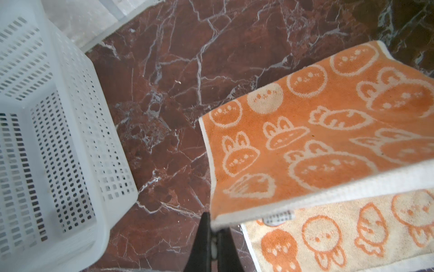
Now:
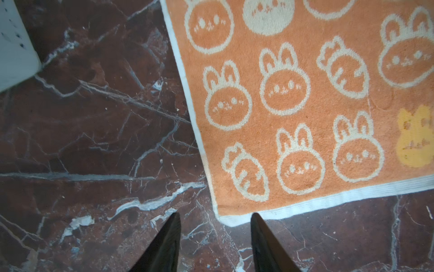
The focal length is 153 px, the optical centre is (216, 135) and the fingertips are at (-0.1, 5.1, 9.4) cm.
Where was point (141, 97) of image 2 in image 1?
[202, 213]
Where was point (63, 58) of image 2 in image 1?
[151, 187]
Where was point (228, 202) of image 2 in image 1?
out of view
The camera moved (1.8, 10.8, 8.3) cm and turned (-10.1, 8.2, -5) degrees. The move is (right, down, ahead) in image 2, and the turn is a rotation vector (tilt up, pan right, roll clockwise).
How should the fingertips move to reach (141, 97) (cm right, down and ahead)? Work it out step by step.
In image 1: (202, 213)
Lens distortion: small, but non-square pixels can throw off triangulation
Estimated depth: about 17.1 cm
Right of the camera: about -8.4 cm
Down from the camera: about -4.0 cm
Offset = (right, down, depth) - fingertips = (-8.4, -4.0, 17.1) - (-0.1, 5.1, 9.4) = (-8.3, -9.1, 7.7) cm
Is that point where the fingertips would close? no
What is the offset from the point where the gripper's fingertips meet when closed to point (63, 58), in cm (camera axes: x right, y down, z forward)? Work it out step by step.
In image 1: (151, 187)
Lens distortion: small, but non-square pixels can throw off triangulation
Estimated depth: about 17.2 cm
Right of the camera: about -17.3 cm
Down from the camera: about -8.1 cm
Offset = (right, down, depth) - fingertips = (-17.3, -8.1, 17.2) - (-0.1, 5.1, 9.4) = (-17.2, -13.2, 7.8) cm
Is that point where the fingertips would close? no
